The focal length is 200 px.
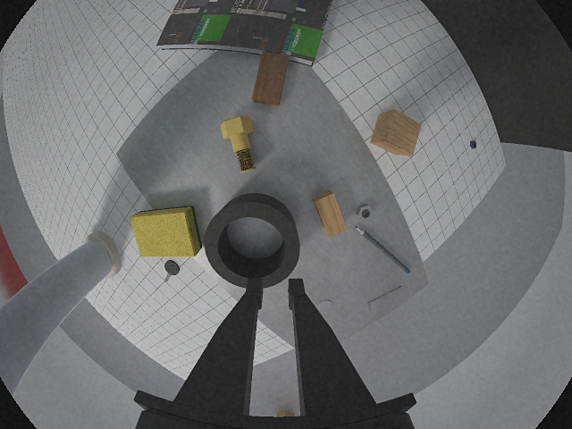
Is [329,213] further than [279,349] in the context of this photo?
No

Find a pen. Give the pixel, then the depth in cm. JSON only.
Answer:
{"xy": [382, 249], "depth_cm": 27.4}

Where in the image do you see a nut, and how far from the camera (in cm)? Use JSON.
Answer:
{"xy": [366, 214], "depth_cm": 26.1}

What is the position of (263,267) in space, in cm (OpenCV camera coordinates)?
(-2.9, 6.8, 25.3)

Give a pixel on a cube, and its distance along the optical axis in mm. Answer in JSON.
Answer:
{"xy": [396, 133], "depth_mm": 195}

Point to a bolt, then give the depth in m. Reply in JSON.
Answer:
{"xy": [239, 138], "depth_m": 0.208}

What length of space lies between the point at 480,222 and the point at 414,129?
1825 millimetres

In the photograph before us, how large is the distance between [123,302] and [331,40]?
1.907 feet

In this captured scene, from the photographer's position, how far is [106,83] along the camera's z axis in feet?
0.615

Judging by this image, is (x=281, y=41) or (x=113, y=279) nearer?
(x=281, y=41)

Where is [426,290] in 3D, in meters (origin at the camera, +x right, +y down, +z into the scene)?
(1.175, 0.638, 1.345)

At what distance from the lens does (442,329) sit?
5.136 feet

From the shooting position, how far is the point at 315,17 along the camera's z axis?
6.71 inches

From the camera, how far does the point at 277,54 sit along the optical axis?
7.33 inches

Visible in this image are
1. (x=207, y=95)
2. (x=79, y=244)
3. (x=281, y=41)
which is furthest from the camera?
(x=79, y=244)

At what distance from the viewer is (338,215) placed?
242 mm

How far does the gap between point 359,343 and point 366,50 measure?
194.5cm

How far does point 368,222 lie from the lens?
269 millimetres

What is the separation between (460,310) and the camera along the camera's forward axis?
150.4 centimetres

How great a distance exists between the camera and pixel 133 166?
0.760 ft

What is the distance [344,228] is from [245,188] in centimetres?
13.3

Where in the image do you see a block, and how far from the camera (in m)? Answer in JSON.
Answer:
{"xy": [329, 213], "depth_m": 0.241}

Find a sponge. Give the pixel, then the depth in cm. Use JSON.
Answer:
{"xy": [167, 232], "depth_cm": 23.3}
